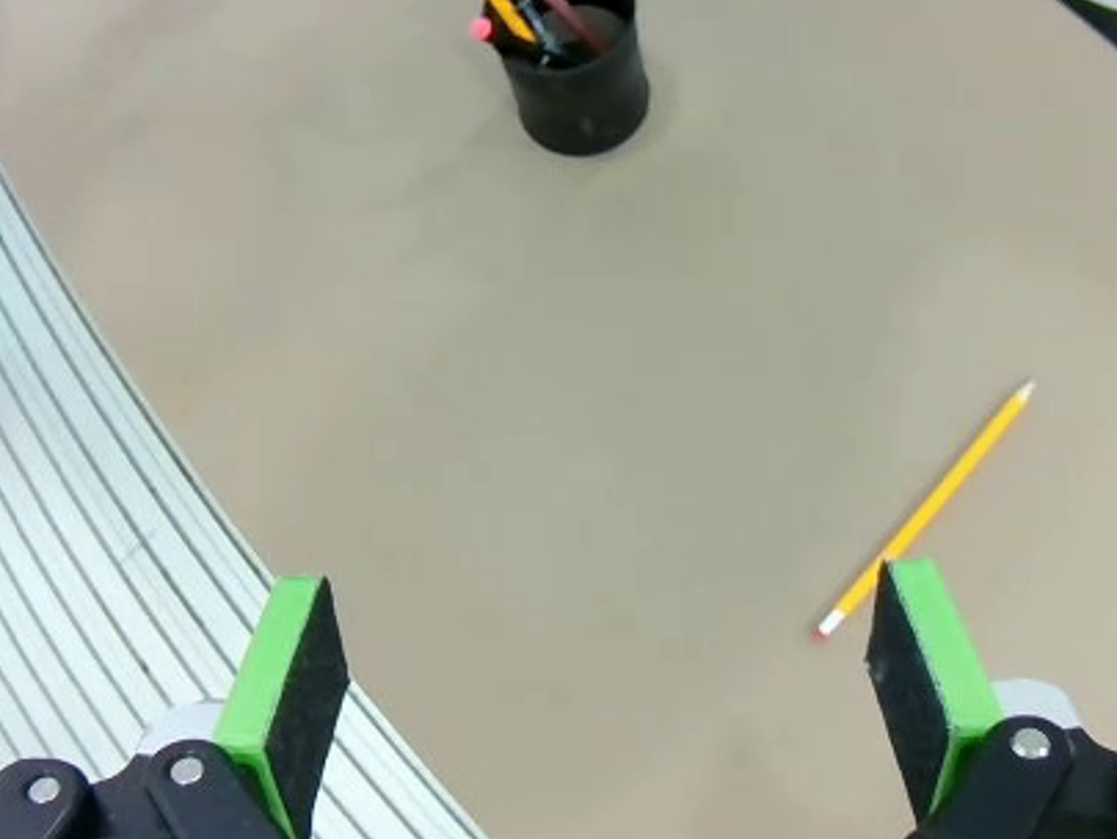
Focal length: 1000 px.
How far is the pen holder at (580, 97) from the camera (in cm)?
52.3
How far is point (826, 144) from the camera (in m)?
0.580
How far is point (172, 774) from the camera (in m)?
0.097
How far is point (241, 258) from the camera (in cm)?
60.4
